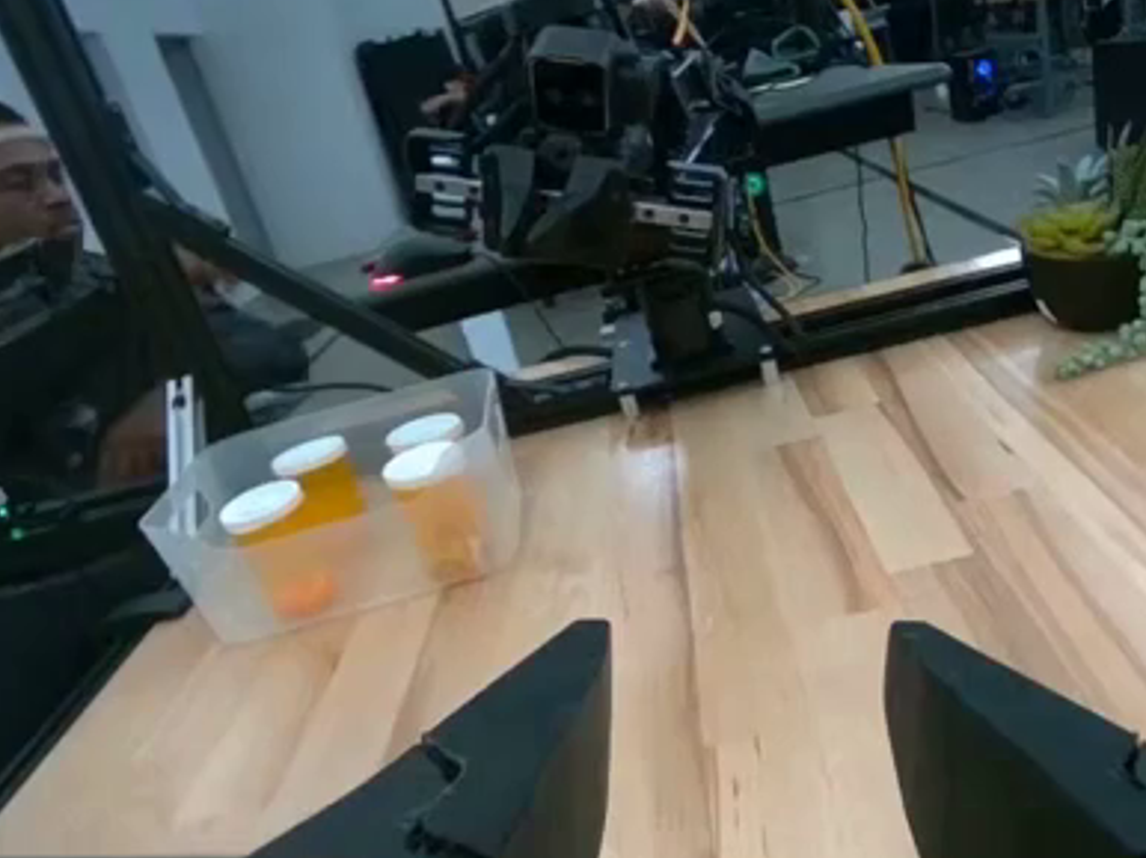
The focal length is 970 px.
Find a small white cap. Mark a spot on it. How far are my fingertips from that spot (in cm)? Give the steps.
Where the fingertips would meet: pixel (765, 659), depth ≈ 10.9 cm
Small white cap: pixel (265, 503), depth ≈ 52.9 cm
Ahead = object depth - fingertip depth = 52.9 - 10.9 = 42.0 cm
Right of the fingertips ≈ -23.4 cm
Down from the fingertips ≈ -1.4 cm
Straight-line distance = √(ahead² + right² + down²) = √(42.0² + (-23.4)² + (-1.4)²) = 48.1 cm
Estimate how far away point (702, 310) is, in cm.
71.4
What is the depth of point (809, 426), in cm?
62.3
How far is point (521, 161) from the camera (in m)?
0.519
